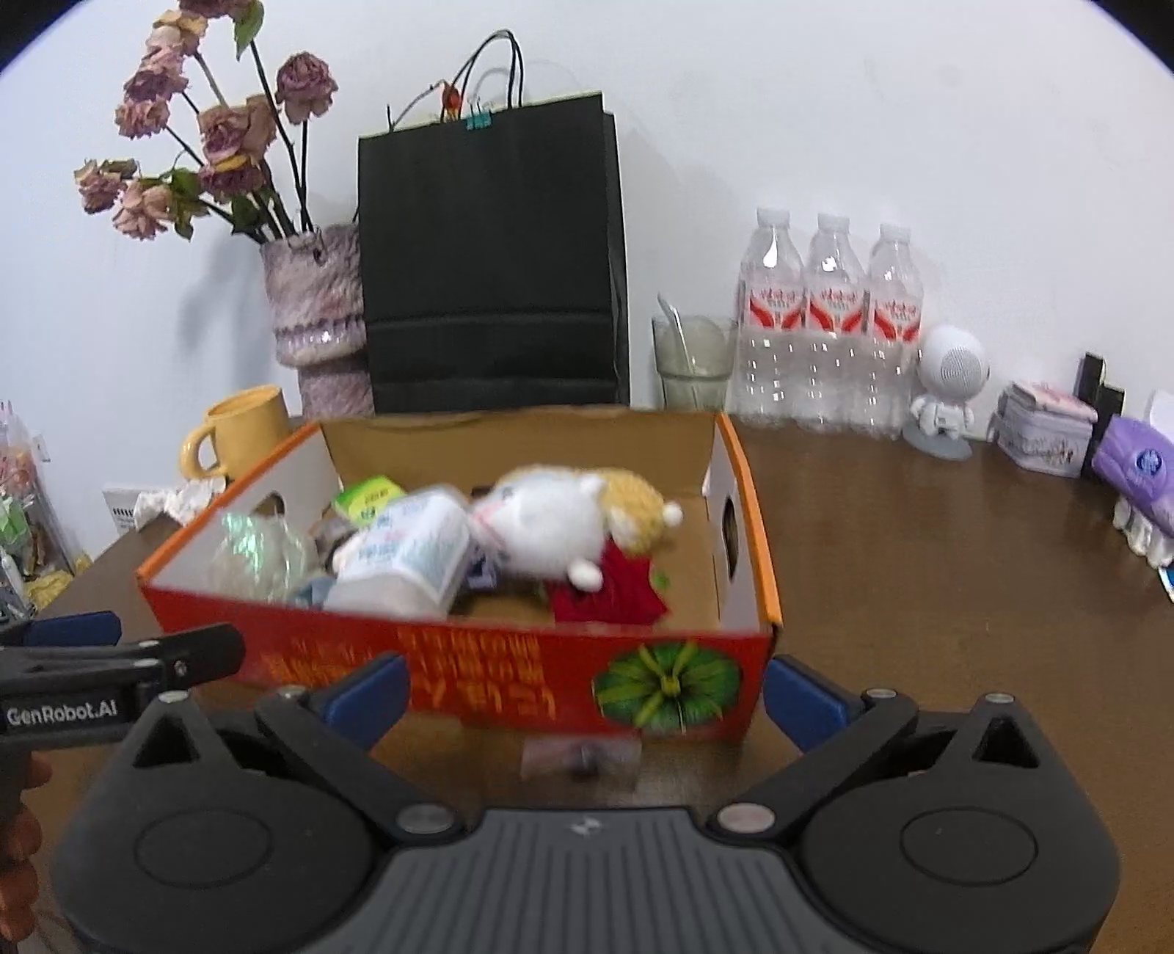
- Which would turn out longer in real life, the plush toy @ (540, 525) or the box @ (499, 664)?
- the box
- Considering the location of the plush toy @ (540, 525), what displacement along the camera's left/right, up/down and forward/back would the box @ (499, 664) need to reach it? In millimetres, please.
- right 15 millimetres / up 56 millimetres / forward 24 millimetres
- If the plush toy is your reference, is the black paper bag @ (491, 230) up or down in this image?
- up
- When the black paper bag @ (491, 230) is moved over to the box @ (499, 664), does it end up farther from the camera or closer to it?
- closer
